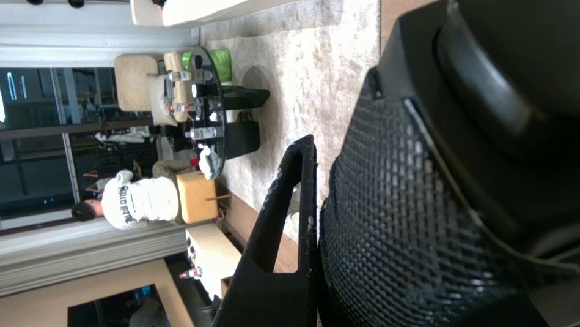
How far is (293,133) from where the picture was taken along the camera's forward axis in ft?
8.59

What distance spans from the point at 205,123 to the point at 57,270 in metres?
2.73

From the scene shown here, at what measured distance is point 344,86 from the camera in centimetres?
207.6

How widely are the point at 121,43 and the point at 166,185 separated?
153.7cm

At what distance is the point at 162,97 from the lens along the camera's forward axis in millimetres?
3962

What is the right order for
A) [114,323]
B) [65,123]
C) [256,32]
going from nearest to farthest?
[256,32] < [114,323] < [65,123]

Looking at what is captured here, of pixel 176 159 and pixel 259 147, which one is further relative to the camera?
pixel 176 159

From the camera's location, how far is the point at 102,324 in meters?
3.56

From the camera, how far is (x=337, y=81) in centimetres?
212.9

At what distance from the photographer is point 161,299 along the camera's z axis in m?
3.84

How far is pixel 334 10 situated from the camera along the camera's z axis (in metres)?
2.06

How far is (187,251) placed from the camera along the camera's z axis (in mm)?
4150

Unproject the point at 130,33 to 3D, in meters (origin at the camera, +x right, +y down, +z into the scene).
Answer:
(-1.611, -1.312, 4.120)

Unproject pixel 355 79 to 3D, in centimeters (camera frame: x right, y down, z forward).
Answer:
(33.0, -42.5, 197.8)

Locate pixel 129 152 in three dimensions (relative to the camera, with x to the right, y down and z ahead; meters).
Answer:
(-1.766, -0.125, 4.498)

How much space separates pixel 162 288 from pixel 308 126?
2.53 m

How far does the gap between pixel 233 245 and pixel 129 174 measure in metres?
1.21

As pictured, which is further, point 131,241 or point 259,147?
point 131,241

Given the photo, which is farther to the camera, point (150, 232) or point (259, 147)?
point (150, 232)

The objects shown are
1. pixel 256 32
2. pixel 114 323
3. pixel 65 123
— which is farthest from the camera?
pixel 65 123

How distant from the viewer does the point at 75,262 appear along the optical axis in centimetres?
424.7

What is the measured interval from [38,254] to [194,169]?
178.1cm

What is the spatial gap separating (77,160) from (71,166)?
3.28 inches
